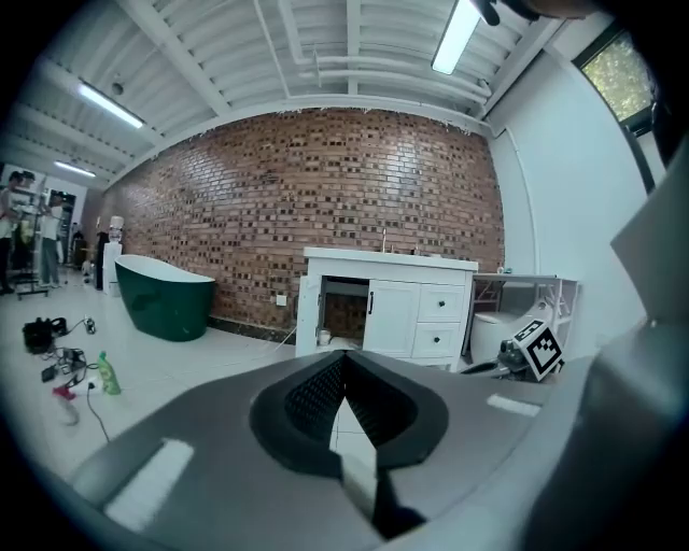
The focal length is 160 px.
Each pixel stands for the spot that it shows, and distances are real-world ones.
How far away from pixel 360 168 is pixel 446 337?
4.986 feet

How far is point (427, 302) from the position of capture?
0.865 meters

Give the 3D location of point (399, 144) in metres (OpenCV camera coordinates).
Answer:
(0.544, -1.293, 1.340)

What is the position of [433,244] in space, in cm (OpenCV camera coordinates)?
(78.6, -25.5, 134.8)

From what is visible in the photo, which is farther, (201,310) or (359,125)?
(359,125)

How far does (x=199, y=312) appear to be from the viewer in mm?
1132

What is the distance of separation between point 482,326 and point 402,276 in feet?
2.328

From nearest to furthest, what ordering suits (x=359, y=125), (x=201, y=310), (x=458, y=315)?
1. (x=458, y=315)
2. (x=201, y=310)
3. (x=359, y=125)

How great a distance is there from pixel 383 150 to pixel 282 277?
60.68 inches

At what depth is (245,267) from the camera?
1.371 metres

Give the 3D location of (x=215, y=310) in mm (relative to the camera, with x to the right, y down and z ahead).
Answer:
(-1332, 384, 1390)

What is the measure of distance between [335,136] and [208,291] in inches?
75.93

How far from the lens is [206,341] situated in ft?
3.573

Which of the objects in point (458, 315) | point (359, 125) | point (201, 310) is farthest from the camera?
point (359, 125)

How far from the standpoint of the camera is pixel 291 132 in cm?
134.6

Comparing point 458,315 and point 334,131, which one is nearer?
point 458,315

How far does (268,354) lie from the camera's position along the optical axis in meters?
1.130

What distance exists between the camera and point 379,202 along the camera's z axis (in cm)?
134.8

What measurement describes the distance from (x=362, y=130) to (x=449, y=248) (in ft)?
4.770

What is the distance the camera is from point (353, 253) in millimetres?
837

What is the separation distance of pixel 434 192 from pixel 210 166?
97.10 inches

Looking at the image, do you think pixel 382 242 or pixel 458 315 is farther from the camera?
pixel 382 242

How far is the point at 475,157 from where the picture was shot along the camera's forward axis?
4.369 ft
